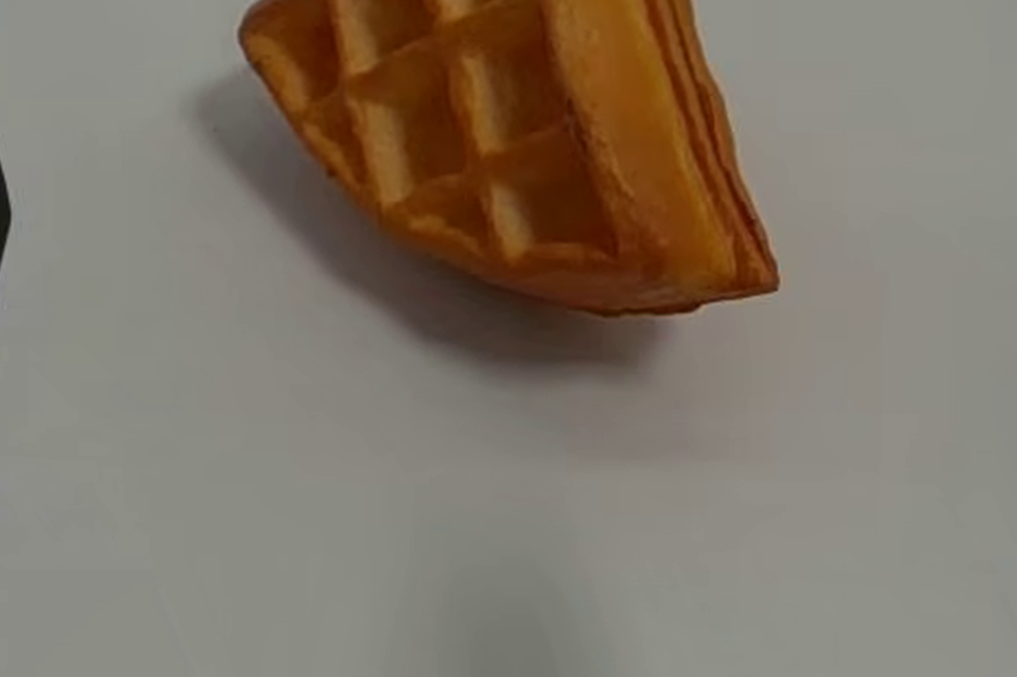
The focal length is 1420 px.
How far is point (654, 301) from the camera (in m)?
0.222
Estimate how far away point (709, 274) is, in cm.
21.2
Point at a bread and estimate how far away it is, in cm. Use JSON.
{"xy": [529, 69], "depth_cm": 22.8}
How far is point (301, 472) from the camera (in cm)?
22.5
